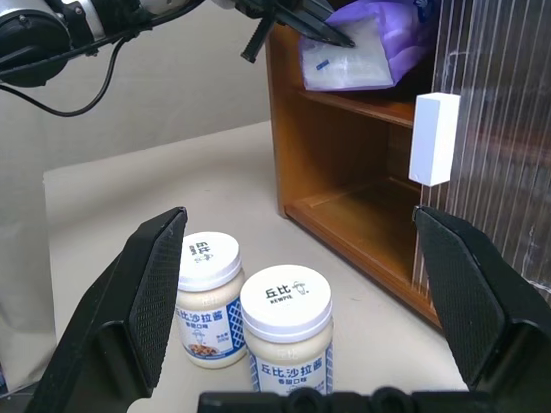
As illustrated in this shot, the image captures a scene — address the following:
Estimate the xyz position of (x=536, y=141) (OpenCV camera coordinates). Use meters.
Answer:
(0.139, -0.035, 0.210)

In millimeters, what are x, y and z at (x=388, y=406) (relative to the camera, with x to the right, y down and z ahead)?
(18, 32, 64)

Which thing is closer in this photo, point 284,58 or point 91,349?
point 91,349

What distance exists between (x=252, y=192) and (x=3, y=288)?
869mm

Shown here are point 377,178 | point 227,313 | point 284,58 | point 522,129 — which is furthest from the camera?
point 377,178

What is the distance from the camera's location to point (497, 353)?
0.071 metres

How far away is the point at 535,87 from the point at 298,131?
0.260m

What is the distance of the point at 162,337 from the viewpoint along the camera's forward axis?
0.084m

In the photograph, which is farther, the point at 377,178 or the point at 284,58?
the point at 377,178

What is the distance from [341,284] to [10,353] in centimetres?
110.9

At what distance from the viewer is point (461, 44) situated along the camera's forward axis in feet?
0.740

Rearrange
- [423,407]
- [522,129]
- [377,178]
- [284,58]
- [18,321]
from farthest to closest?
[18,321]
[377,178]
[284,58]
[522,129]
[423,407]

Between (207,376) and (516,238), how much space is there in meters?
0.232

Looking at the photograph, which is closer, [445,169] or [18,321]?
[445,169]

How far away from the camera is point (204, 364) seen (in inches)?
11.66

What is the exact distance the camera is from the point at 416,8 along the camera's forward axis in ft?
0.896

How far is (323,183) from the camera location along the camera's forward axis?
0.483 meters

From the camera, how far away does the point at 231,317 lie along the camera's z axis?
284 millimetres

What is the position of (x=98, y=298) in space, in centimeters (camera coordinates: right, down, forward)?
(-3.2, 1.7, 7.1)

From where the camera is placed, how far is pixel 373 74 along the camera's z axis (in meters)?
0.299

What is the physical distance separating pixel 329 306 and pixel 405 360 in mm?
108

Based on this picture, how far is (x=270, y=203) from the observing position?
1.714 feet

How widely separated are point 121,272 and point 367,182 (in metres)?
0.464
